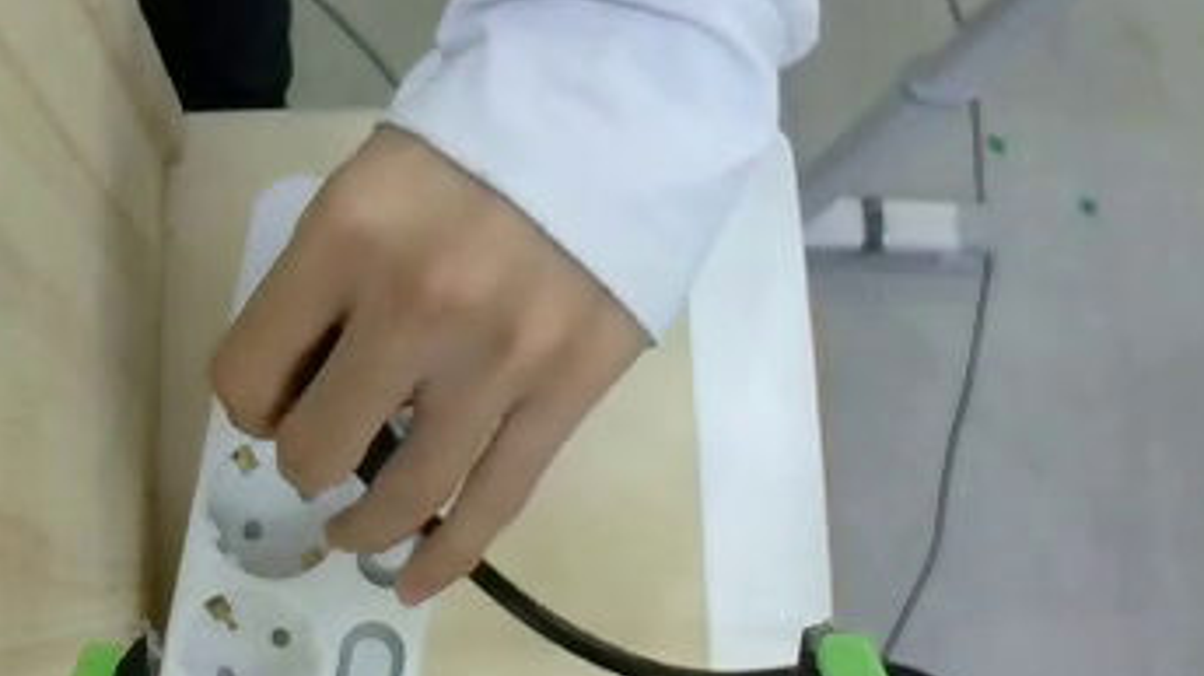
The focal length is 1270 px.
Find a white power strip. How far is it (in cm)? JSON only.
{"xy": [288, 649], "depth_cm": 32.8}
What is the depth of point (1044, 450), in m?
1.349
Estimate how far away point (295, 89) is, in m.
1.368
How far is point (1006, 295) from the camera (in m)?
1.380
